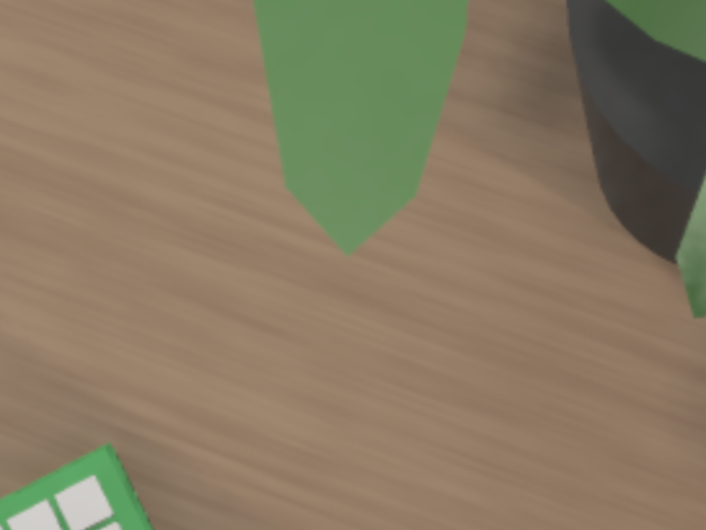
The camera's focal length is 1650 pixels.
Prompt: Depth reading at point x=65, y=523? Reply in plain English.
Response: The camera is 58.9 cm from point x=65, y=523.

Prompt: Depth reading at point x=508, y=135? Reply in plain English.
Response: The camera is 64.2 cm from point x=508, y=135.

Prompt: Depth reading at point x=34, y=500? Reply in plain English.
Response: The camera is 59.2 cm from point x=34, y=500.

Prompt: Depth reading at point x=652, y=58? Reply in plain English.
Response: The camera is 51.4 cm from point x=652, y=58.

